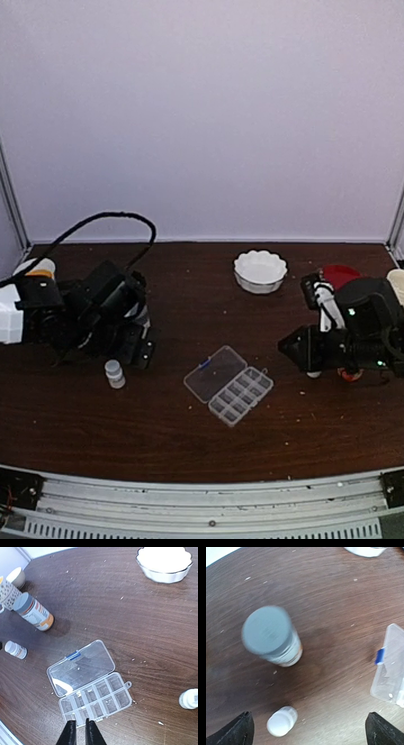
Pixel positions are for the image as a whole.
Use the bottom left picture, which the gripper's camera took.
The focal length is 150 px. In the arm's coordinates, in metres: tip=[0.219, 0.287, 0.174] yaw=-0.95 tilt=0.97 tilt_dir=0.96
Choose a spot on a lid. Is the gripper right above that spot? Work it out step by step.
Lid: pixel (79, 668)
Where the gripper would land: (122, 718)
Offset right in the image ≈ -0.077 m
Offset up in the image ≈ 0.104 m
Image right, in the arm's axes = (cos(yaw), sin(yaw)) = (cos(-0.95), sin(-0.95)) = (0.582, -0.813)
Image up, in the arm's axes = (-sin(yaw), cos(yaw)) = (0.813, 0.582)
Move = offset right × image right + offset up × image up = -0.077 × (0.582, -0.813) + 0.104 × (0.813, 0.582) = (0.040, 0.123) m
New position = tip + move = (0.219, 0.287) + (0.040, 0.123) = (0.259, 0.410) m
Length of the move = √(0.040² + 0.123²) = 0.129 m
Lined up (within 0.02 m)? 0.129 ≥ 0.02, so no
